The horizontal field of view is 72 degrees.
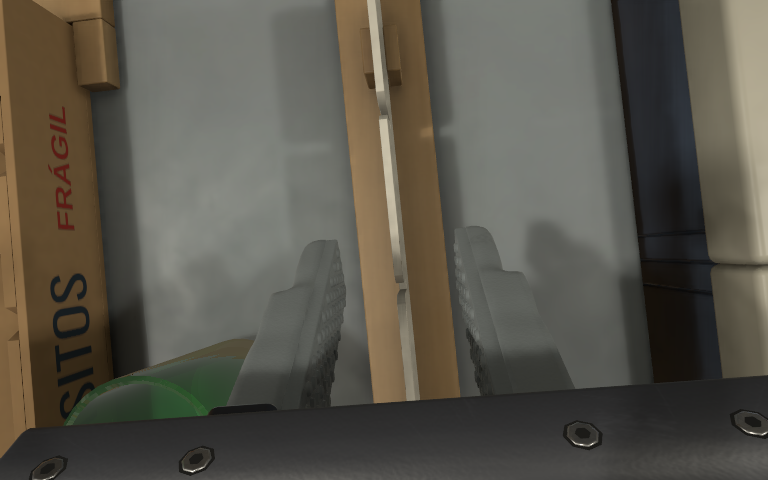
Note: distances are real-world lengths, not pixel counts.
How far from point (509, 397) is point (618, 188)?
7.86 inches

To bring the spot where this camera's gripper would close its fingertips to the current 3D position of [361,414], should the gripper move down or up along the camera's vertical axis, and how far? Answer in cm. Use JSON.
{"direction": "down", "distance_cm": 1.8}

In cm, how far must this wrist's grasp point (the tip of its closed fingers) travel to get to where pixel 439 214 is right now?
8.4

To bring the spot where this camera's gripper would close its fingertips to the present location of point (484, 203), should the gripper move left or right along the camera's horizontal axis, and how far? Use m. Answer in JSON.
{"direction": "right", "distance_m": 0.043}

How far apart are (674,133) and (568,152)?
0.054 meters

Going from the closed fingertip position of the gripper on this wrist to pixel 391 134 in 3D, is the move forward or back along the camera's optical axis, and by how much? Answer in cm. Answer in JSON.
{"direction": "forward", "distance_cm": 5.1}

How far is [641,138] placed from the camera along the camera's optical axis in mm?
289

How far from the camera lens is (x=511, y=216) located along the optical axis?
0.249 meters

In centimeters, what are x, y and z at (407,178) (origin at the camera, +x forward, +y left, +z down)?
(24.4, -1.1, -2.8)

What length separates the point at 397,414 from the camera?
0.074 meters

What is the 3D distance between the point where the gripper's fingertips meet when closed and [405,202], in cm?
8.4

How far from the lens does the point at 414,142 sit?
9.63 inches

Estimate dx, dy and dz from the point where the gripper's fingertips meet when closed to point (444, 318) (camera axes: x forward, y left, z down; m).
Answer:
(0.078, -0.023, 0.029)

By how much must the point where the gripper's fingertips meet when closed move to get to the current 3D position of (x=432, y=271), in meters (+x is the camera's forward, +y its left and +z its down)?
(0.079, -0.018, 0.008)

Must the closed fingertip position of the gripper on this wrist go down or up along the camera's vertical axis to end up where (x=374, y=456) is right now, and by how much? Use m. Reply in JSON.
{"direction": "down", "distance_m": 0.021}

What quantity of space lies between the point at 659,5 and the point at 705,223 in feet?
0.363

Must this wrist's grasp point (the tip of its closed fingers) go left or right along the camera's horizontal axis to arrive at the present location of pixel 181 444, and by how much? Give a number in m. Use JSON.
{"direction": "left", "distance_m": 0.033}

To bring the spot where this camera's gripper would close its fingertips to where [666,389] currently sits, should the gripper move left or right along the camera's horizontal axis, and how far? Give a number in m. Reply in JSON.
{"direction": "right", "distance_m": 0.034}

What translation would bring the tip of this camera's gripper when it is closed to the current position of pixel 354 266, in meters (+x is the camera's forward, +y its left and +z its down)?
(0.090, 0.019, 0.006)

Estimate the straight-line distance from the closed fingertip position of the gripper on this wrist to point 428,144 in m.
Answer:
0.097
